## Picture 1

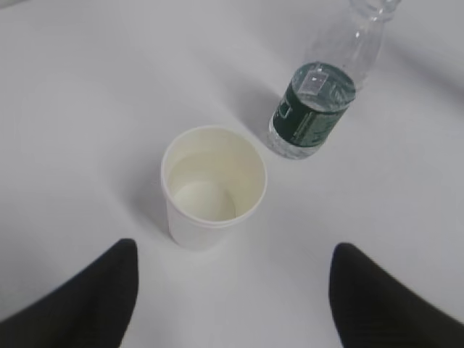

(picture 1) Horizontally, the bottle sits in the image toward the right.
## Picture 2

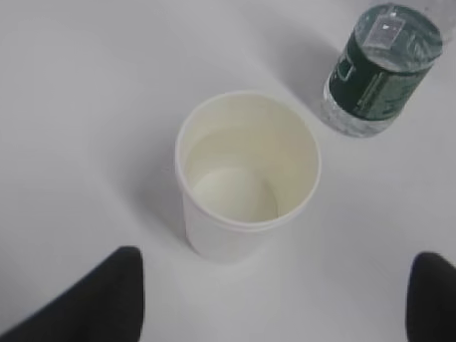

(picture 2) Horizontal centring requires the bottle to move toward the left.
